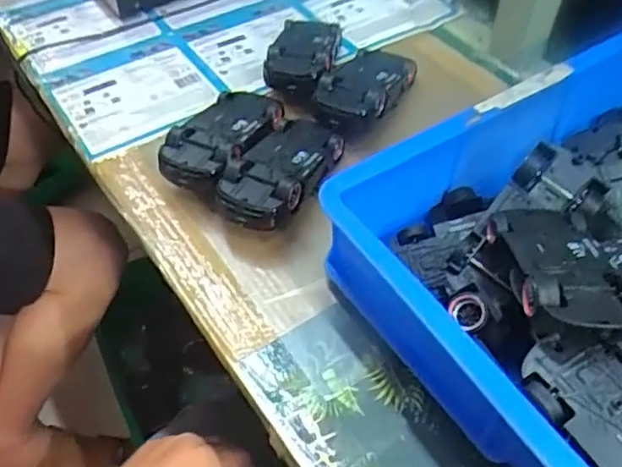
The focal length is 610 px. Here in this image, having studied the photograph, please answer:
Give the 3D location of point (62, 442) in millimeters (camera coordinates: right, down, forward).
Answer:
(-426, 358, 1045)

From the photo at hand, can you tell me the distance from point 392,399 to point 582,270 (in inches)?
5.55

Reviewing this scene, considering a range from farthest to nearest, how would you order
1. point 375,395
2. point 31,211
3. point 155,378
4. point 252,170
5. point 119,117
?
point 155,378 > point 31,211 > point 119,117 > point 252,170 > point 375,395

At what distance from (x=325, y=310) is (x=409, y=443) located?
108 mm

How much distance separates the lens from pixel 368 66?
2.026 ft

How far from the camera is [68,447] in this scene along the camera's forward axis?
3.447ft

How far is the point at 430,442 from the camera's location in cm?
37.7

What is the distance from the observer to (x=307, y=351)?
1.362 ft

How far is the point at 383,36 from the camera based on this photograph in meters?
0.711

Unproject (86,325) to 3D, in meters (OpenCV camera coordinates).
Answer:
(-0.321, 0.131, 0.873)

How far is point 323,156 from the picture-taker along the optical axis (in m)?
0.508

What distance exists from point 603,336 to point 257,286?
23.6 cm

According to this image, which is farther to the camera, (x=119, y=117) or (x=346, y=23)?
(x=346, y=23)

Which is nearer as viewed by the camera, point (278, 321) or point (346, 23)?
point (278, 321)

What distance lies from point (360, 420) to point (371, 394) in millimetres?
19

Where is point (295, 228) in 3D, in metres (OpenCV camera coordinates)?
(-0.013, -0.004, 0.490)

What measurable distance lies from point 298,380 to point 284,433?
0.120 ft

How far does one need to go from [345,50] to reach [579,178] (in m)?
0.320

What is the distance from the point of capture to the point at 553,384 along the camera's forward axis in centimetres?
31.0

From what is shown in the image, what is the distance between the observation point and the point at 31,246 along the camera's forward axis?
811 mm

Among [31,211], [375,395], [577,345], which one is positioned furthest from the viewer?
[31,211]

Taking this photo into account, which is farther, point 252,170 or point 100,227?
point 100,227

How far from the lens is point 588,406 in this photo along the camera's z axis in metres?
0.301
